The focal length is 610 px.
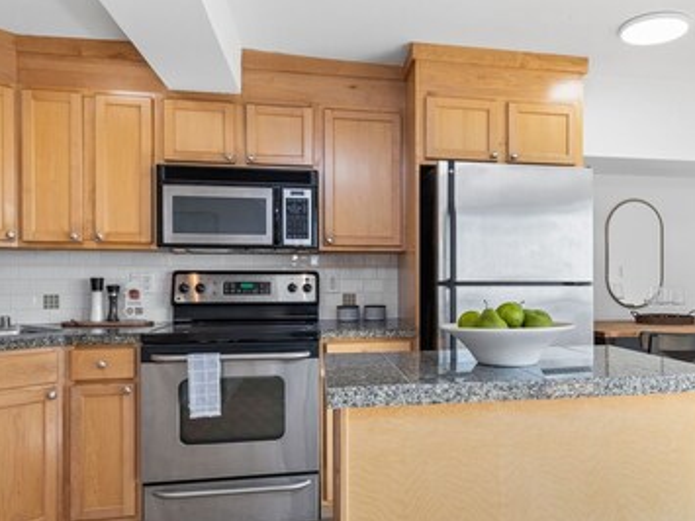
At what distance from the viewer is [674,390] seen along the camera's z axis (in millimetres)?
1269

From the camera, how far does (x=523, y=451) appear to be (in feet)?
4.21

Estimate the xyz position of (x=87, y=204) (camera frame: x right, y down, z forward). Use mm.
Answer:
(-1229, -261, 3144)

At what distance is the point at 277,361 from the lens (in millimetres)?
2810

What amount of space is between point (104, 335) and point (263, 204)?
0.95 metres

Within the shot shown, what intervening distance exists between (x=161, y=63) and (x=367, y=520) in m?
2.23

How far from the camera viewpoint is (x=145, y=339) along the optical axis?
282 cm

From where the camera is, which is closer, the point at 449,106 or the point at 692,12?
the point at 692,12

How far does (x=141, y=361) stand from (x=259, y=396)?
53 centimetres

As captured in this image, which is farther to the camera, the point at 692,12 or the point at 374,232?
the point at 374,232

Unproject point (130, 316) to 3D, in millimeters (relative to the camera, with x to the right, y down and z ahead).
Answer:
(-1122, 302, 3386)

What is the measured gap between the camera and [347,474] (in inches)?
49.3

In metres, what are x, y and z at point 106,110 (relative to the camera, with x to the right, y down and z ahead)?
(-1.14, -0.72, 3.16)

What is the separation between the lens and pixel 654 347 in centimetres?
268

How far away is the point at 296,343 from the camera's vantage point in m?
2.81

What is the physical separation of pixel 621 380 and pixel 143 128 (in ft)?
8.71

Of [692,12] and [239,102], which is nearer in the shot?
[692,12]

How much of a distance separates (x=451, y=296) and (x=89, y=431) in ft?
5.59

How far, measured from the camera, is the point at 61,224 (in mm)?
3128

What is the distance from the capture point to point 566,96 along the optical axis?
3075 mm

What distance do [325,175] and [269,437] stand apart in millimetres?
1347
